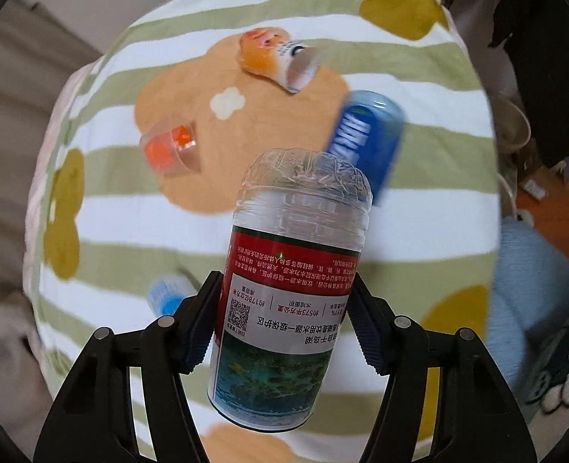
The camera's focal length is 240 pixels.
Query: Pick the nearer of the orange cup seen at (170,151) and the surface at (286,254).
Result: The surface at (286,254)
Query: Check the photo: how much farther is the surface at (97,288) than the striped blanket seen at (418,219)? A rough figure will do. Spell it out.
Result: Seven centimetres
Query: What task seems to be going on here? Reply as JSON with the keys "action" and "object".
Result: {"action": "gripping or picking up", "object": "container with a clear top and a red, white and green label"}
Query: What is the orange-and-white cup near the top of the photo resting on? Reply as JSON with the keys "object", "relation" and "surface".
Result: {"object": "orange-and-white cup", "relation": "on", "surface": "striped cloth"}
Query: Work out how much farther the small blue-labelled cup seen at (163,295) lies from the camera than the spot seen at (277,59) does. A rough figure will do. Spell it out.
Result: Four centimetres
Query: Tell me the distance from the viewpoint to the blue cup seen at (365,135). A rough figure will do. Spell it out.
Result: Sixteen centimetres
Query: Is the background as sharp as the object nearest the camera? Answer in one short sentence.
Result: No, the background is blurrier than the object nearest the camera.
